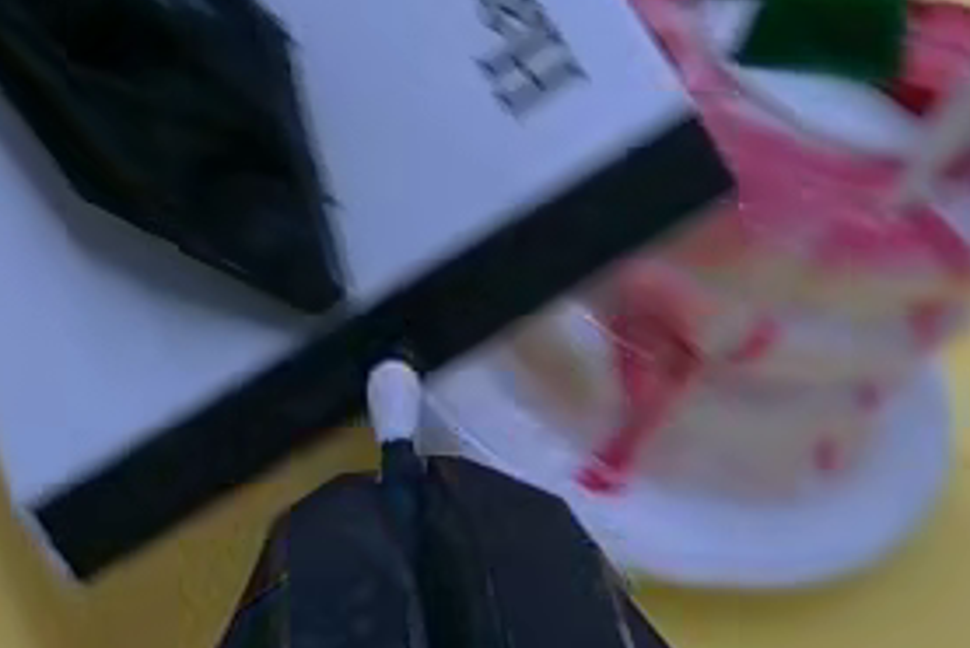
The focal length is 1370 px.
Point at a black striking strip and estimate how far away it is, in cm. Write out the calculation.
Pixel: (660, 180)
Edges: (54, 544), (717, 151)
Size in pixels = √((717 − 54)² + (544 − 151)²) = 771 px
Real size ≈ 7.8 cm
Depth = focal length × real size ÷ size in pixels = 1370 × 7.8 ÷ 771 = 13.9 cm
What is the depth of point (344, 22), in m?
0.140
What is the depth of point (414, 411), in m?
0.116
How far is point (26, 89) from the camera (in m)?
0.141
